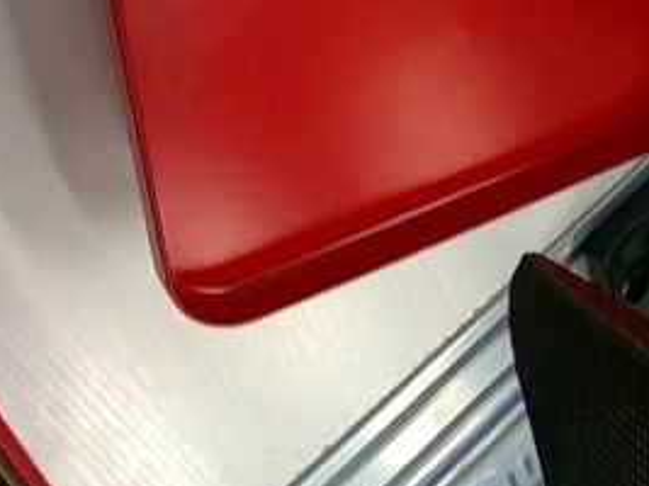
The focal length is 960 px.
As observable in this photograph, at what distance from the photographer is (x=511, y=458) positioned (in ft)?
1.518

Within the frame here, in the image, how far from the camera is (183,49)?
21.0 centimetres

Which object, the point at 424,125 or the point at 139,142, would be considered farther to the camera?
the point at 424,125

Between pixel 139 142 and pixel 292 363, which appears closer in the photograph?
pixel 139 142

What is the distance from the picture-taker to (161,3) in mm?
201

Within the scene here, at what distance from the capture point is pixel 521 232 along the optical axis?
1.305ft

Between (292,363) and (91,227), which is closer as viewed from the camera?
(91,227)

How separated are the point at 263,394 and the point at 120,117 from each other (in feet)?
0.410

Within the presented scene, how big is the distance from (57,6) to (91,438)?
0.137 meters

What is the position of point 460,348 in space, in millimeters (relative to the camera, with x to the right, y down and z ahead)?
(55, 43, 403)

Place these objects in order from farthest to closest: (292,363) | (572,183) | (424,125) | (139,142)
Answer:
(292,363) > (572,183) > (424,125) > (139,142)

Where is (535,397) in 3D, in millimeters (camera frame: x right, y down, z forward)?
(30, 22, 140)

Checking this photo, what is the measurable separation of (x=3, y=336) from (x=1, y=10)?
0.298 feet

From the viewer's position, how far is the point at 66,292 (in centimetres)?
26.8

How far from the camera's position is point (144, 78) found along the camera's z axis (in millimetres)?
209

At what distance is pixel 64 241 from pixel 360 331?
0.439 ft

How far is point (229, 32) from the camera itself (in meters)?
0.214

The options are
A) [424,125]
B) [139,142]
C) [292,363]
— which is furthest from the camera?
[292,363]

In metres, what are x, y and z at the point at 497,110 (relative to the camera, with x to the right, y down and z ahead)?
(0.049, -0.038, 0.272)

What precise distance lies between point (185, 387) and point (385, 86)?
0.125m

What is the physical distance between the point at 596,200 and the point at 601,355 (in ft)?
1.060

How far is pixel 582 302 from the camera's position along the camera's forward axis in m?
0.123

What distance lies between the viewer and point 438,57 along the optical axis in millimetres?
250
